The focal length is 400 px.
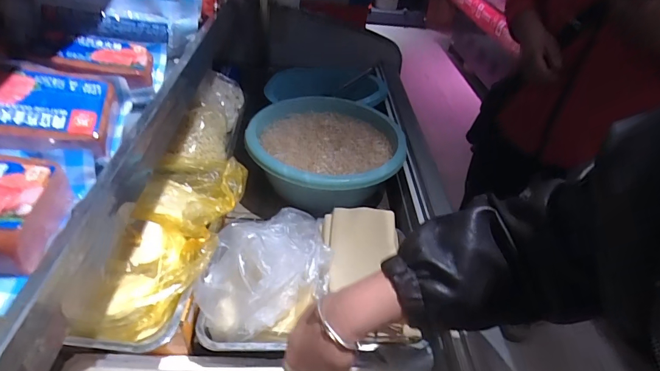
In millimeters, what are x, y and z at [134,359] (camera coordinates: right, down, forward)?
(-318, 284, 651)

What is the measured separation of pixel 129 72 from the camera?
0.369m

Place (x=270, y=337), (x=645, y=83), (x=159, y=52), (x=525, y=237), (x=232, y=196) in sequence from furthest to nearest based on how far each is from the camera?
(x=645, y=83), (x=232, y=196), (x=270, y=337), (x=159, y=52), (x=525, y=237)

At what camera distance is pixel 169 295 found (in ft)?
1.903

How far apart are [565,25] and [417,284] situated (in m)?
0.742

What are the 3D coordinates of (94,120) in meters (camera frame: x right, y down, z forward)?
(-0.176, -0.048, 0.298)

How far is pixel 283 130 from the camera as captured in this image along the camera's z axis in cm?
102.3

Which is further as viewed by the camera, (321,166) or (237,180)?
(321,166)

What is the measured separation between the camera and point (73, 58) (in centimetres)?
35.8

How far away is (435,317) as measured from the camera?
394mm

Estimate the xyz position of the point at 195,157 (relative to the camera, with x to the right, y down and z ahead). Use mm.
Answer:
(-287, -61, 854)

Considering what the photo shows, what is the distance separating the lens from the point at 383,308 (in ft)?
1.277

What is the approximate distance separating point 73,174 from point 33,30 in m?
0.215

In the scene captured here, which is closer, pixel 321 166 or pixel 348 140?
pixel 321 166

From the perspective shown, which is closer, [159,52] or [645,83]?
[159,52]

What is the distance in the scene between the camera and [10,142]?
26.8cm

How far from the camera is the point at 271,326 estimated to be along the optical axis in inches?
25.46

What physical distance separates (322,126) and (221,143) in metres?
0.272

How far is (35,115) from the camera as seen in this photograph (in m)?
0.283

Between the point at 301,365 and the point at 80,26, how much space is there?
41.9cm

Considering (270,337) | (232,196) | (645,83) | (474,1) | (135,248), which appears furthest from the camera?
(474,1)

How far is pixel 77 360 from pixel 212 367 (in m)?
0.221

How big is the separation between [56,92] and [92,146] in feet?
0.169
